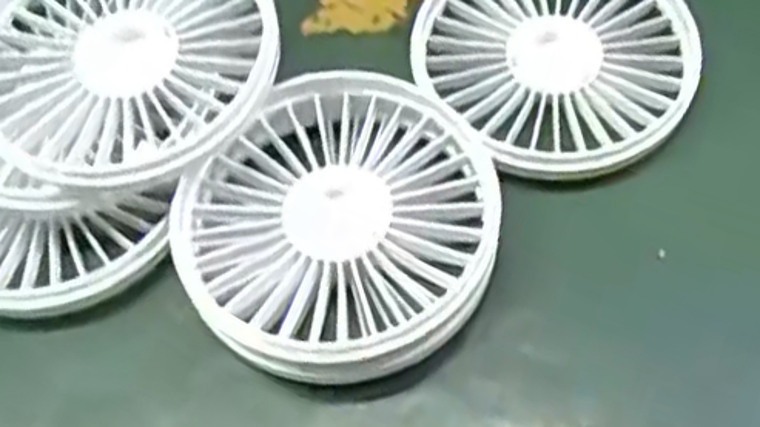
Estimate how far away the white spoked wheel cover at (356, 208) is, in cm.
27.6
